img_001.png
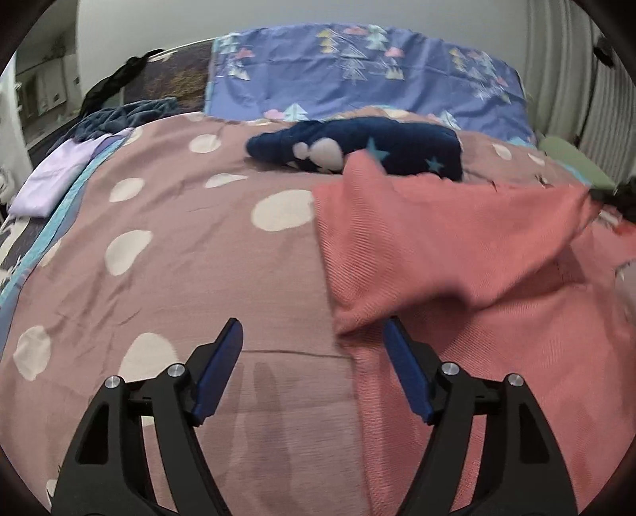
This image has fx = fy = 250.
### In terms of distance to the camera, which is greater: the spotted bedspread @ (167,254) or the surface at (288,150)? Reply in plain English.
From the camera's viewpoint, the farther of the spotted bedspread @ (167,254) and the surface at (288,150) is the surface at (288,150).

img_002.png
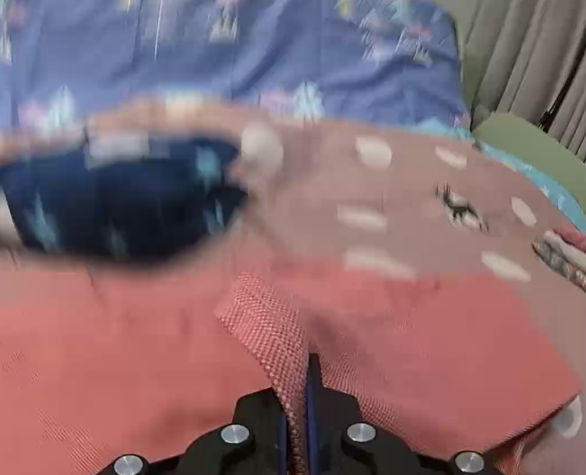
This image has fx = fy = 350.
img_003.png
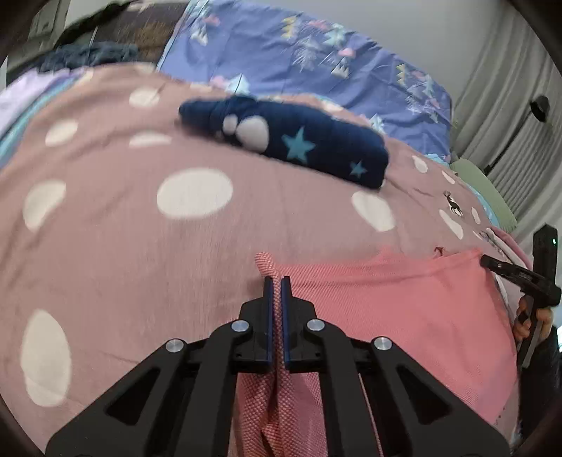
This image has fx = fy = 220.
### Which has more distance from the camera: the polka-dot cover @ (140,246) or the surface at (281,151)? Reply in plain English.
Between the surface at (281,151) and the polka-dot cover @ (140,246), the one lying at greater depth is the surface at (281,151).

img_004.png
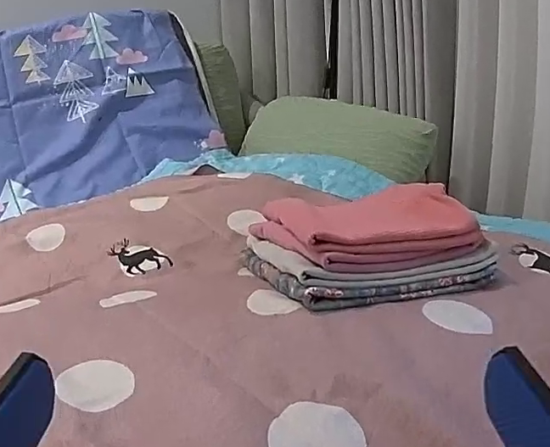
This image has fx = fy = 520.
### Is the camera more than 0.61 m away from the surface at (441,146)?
Yes

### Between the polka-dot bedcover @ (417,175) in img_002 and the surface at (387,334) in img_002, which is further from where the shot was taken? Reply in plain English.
Seen from the camera, of the surface at (387,334) in img_002 and the polka-dot bedcover @ (417,175) in img_002 the further one is the polka-dot bedcover @ (417,175) in img_002.

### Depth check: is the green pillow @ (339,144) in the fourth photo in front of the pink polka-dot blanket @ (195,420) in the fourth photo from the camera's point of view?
No

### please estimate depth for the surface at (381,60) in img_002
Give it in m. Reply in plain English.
Judging by eye, the surface at (381,60) in img_002 is 0.901 m from the camera.

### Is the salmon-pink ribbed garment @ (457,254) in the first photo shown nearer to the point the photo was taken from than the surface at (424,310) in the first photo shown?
No

